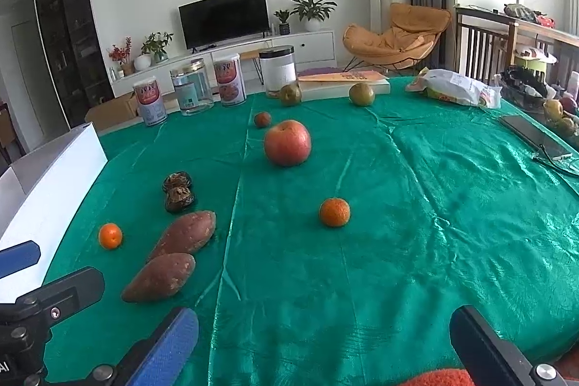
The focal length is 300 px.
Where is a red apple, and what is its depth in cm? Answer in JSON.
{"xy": [286, 142], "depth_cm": 38.8}
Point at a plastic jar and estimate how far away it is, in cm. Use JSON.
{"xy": [278, 67], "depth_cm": 61.6}
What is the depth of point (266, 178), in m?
0.406
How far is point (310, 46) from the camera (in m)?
2.552
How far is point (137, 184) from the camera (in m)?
0.434
